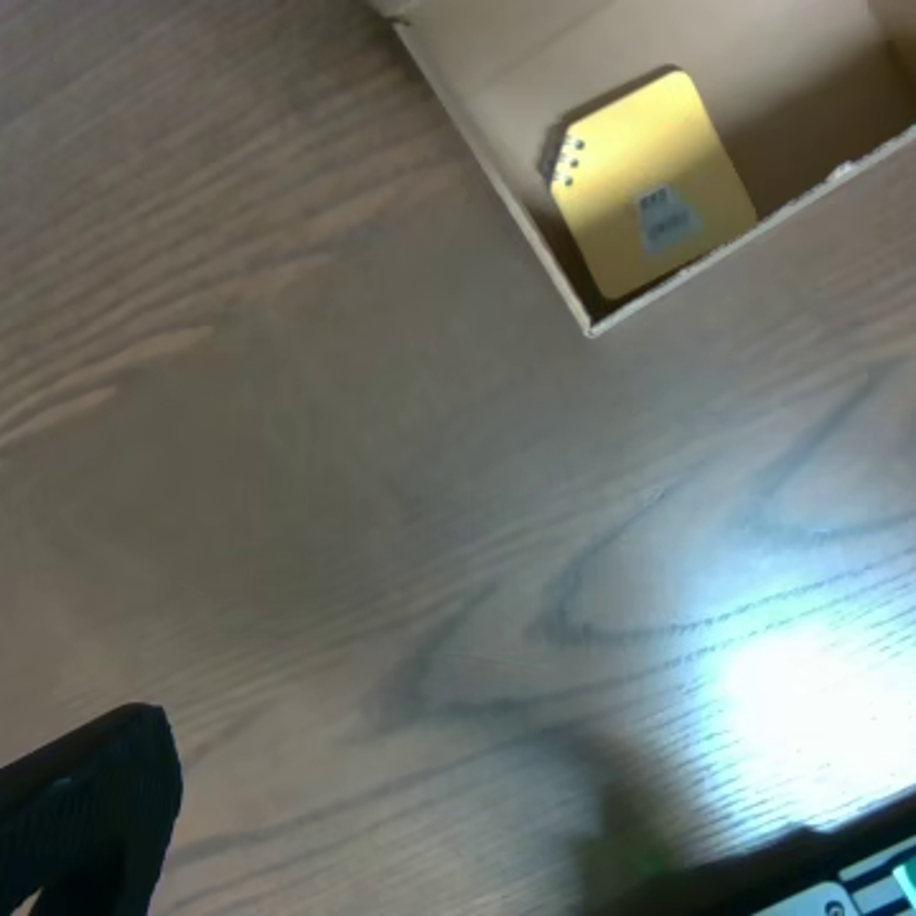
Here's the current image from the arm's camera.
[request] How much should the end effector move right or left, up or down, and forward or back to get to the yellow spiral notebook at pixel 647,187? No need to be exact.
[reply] Right by 46 mm; up by 17 mm; forward by 328 mm.
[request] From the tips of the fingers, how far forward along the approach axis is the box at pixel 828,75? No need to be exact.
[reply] 349 mm.
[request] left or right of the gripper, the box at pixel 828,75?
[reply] Right.
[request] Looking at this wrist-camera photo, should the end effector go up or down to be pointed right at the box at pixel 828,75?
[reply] Up.
